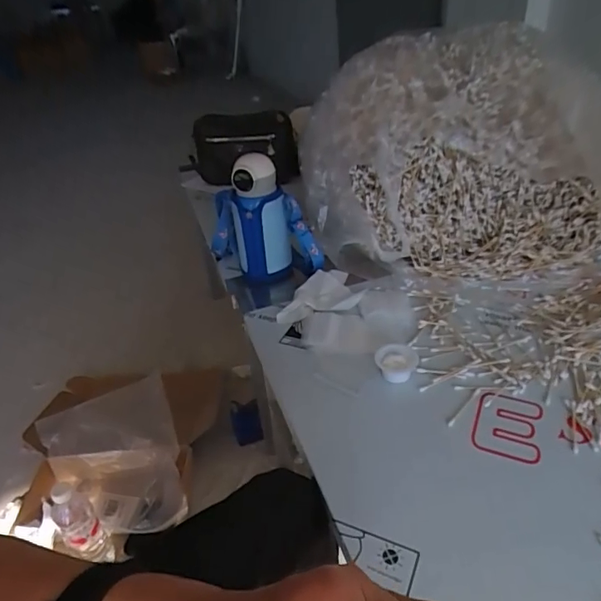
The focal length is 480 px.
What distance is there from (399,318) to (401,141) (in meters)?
0.29

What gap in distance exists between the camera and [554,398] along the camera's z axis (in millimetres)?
563

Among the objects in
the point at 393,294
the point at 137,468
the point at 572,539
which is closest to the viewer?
the point at 572,539

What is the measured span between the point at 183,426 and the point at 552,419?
1064 millimetres

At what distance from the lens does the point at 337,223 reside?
0.80m

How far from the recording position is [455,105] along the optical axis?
2.533 feet

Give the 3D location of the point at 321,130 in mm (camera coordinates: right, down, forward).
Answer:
(39, -312, 881)

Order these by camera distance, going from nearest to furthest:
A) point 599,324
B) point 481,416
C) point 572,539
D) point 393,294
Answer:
point 572,539, point 481,416, point 599,324, point 393,294

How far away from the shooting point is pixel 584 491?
0.46 meters

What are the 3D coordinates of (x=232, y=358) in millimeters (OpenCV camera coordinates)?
(-185, 158, 1306)

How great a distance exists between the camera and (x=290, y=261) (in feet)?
2.83

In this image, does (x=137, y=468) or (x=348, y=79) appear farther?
(x=137, y=468)

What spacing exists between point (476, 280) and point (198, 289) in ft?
4.64

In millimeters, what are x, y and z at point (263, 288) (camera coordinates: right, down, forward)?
(-63, -20, 818)

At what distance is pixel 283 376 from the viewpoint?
65.0cm

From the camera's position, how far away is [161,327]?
155.9 cm

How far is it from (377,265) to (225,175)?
0.69m

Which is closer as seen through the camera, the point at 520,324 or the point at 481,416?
the point at 481,416

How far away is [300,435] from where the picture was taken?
0.58 m

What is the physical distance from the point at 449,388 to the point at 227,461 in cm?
68.7

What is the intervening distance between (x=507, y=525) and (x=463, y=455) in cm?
8.2

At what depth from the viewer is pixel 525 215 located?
804 millimetres

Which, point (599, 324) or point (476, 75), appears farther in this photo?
point (476, 75)
